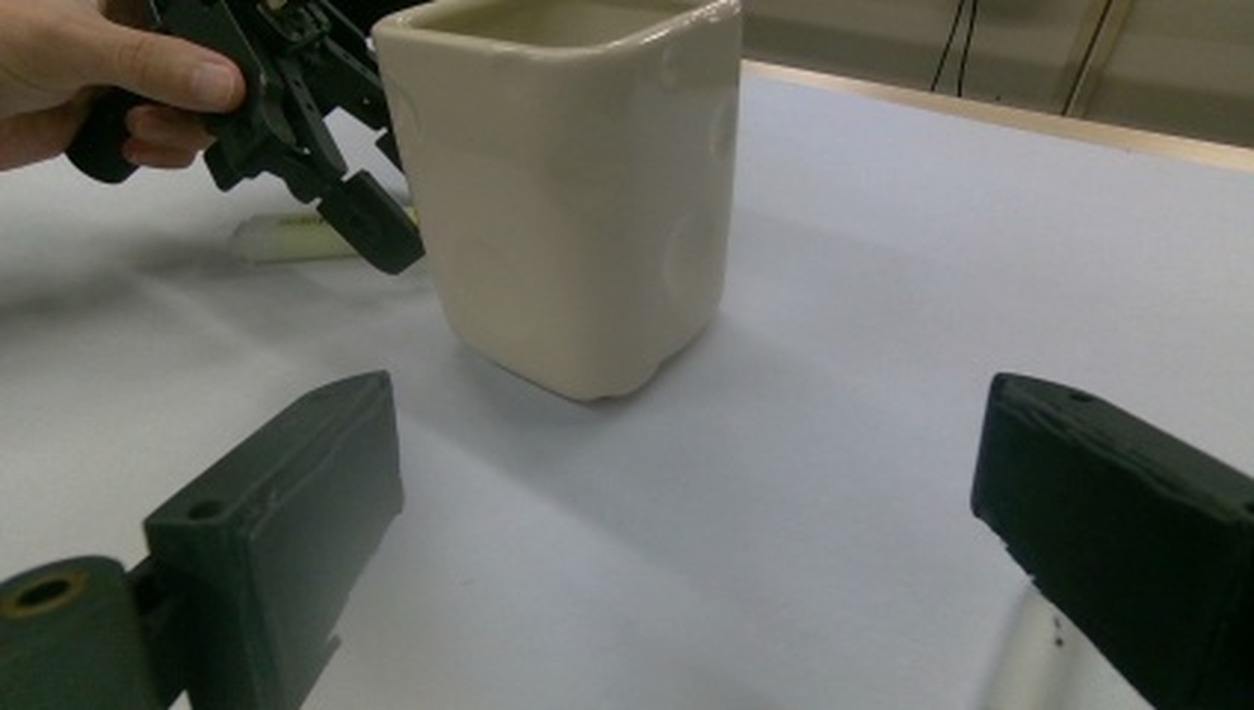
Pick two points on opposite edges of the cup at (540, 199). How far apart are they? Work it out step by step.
True size ≈ 9.3 cm
Edges: (415, 199), (729, 199)
Apparent size = 729 - 415 = 314 px
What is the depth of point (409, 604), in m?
0.156
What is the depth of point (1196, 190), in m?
0.307
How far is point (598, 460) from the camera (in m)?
0.190
